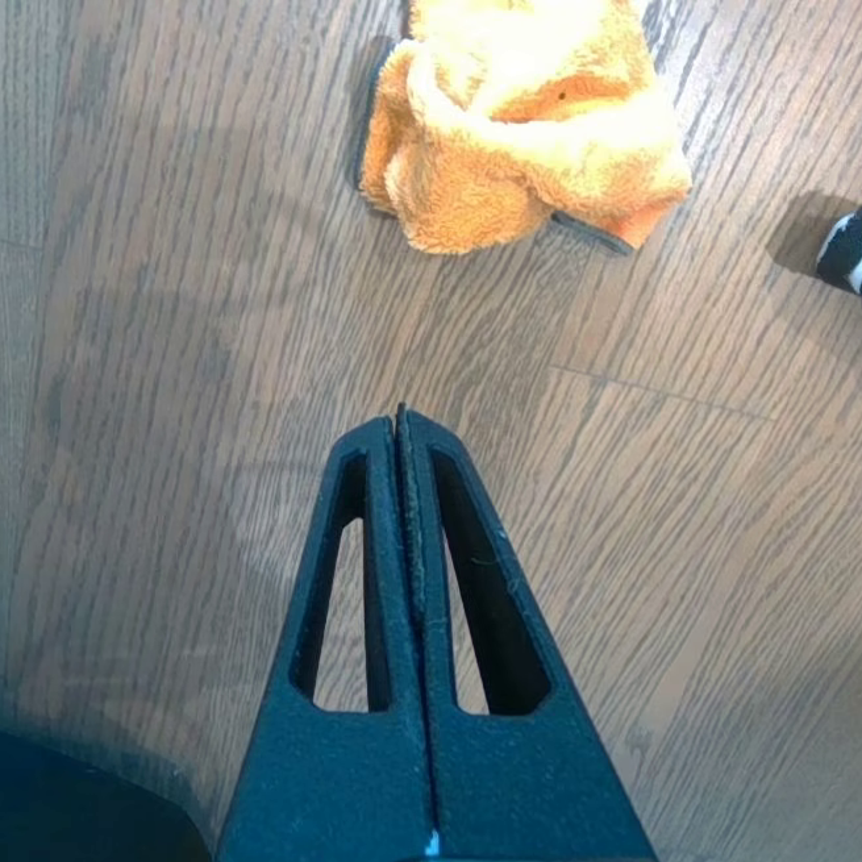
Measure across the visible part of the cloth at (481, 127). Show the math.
Actual span: about 13.5 cm
Edges: (367, 127), (681, 127)
Span in the image = 681 - 367 = 314 px
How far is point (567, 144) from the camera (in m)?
0.314
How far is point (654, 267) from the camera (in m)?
0.403
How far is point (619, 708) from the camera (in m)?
0.523
